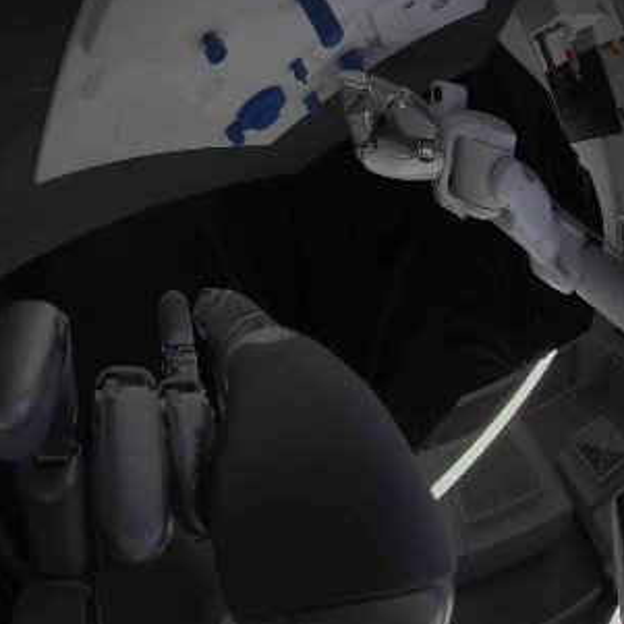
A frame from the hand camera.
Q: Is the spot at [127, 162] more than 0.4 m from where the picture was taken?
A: no
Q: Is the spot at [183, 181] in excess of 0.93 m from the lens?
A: no
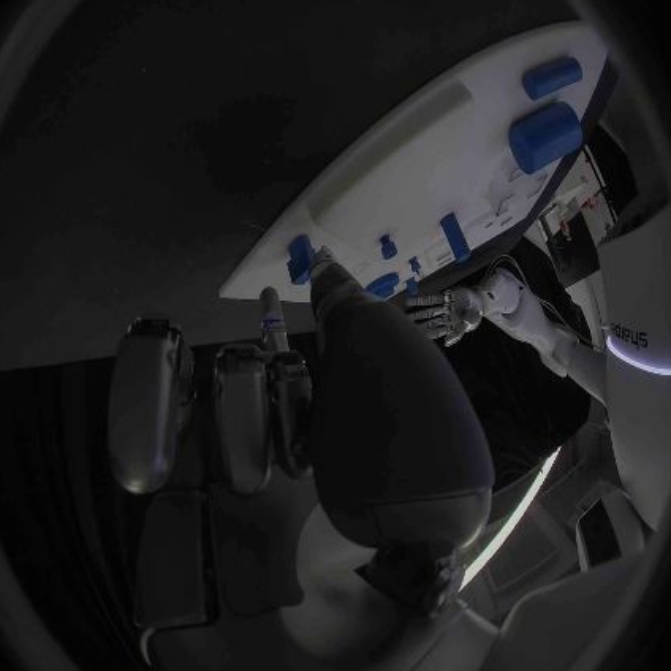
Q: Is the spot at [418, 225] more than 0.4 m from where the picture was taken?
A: no
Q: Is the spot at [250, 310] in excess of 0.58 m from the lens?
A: no
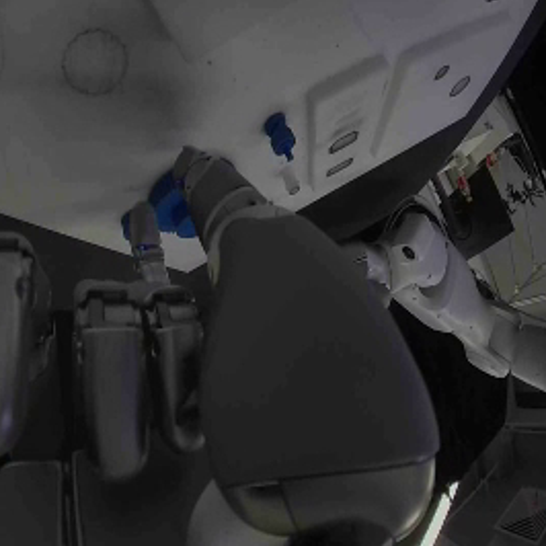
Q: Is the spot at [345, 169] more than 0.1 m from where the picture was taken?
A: yes
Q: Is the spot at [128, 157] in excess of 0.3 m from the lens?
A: no
